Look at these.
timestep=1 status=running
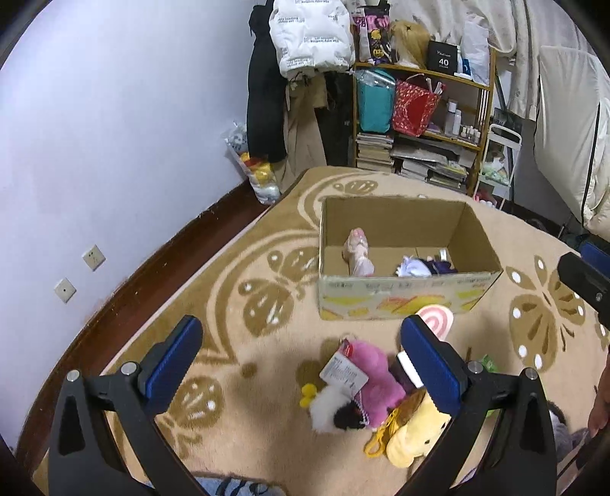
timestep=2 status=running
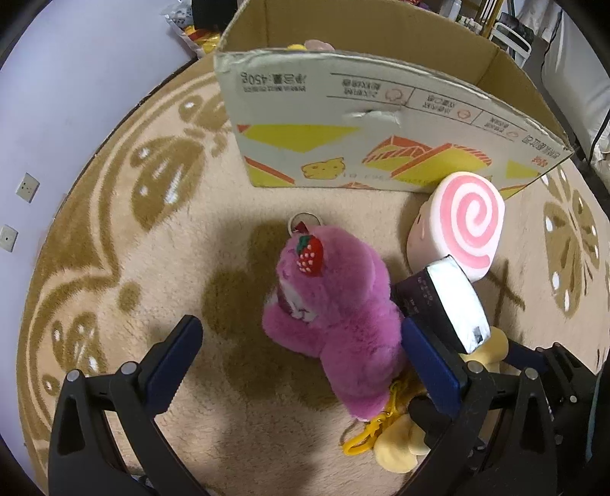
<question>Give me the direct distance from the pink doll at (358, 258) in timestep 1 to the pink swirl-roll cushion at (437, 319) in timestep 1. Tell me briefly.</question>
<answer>About 14.1 centimetres.</answer>
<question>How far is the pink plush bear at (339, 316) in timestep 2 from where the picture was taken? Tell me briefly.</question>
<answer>I'd say 10.7 centimetres.</answer>
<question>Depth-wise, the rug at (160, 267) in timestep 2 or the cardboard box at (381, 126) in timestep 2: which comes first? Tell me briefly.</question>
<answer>That's the cardboard box.</answer>
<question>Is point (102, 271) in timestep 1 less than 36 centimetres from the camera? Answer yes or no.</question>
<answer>No</answer>
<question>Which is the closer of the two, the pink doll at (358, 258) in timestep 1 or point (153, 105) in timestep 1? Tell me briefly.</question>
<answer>The pink doll at (358, 258) in timestep 1 sits closer.</answer>
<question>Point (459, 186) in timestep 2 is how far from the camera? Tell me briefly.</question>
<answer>Approximately 12.0 centimetres.</answer>
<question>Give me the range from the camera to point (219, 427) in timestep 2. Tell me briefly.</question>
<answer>I'd say 11.4 centimetres.</answer>
